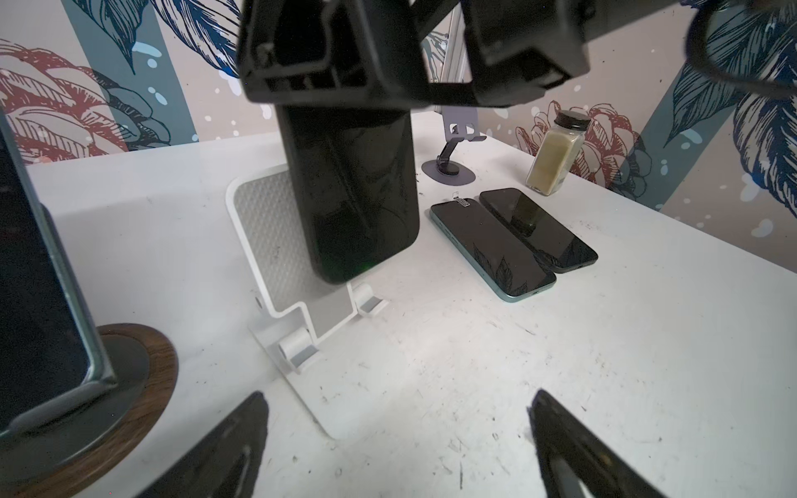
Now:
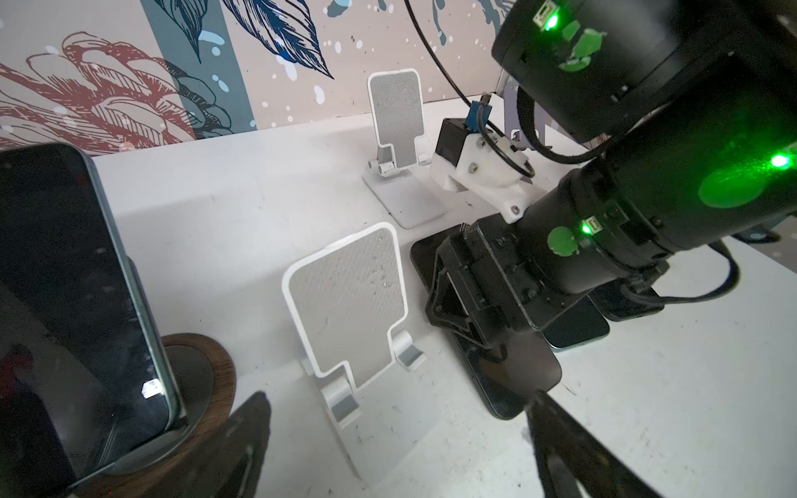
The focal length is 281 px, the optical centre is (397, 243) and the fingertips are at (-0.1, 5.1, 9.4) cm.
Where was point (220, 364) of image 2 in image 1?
[157, 348]
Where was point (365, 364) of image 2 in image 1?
[325, 315]
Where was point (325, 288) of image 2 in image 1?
[273, 213]
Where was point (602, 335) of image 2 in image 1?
[549, 283]
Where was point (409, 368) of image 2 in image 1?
[370, 314]
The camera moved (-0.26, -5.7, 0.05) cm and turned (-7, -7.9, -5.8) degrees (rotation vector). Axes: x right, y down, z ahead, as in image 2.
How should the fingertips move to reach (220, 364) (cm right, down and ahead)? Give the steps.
In image 1: (157, 348)
Lens distortion: small
With the camera's turn undone = (157, 348) rotated by (7, 7.9, 5.8) degrees = (217, 283)
Parallax in y = 283 - 364 = -81 px
Pixels from centre = 283 - 243 = 40 px
Depth = (focal length * move down - pixels from centre * move ahead) / parallax = (281 * (-5.7) - 40 * 0.05) / (-81) = (-1601.7 - 2) / (-81) = -1603.7 / (-81) = 19.8 cm
Right of the camera ~ -12.5 cm
Down from the camera ~ 8.0 cm
Offset = (right, down, depth) - fingertips = (-12.5, 8.0, 19.8) - (-0.1, 5.1, 9.4) = (-12.4, 2.9, 10.4) cm
Would closing now pinch that exact spot? no
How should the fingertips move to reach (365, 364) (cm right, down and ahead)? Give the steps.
In image 1: (325, 315)
Lens distortion: small
With the camera's turn undone = (325, 315) rotated by (7, 7.9, 5.8) degrees = (361, 273)
Parallax in y = 273 - 364 = -91 px
Pixels from centre = 273 - 243 = 30 px
Depth = (focal length * move down - pixels from centre * move ahead) / parallax = (281 * (-5.7) - 30 * 0.05) / (-91) = (-1601.7 - 1.5) / (-91) = -1603.2 / (-91) = 17.6 cm
Right of the camera ~ -2.0 cm
Down from the camera ~ 7.1 cm
Offset = (right, down, depth) - fingertips = (-2.0, 7.1, 17.6) - (-0.1, 5.1, 9.4) = (-1.9, 2.0, 8.2) cm
Would closing now pinch that exact spot? no
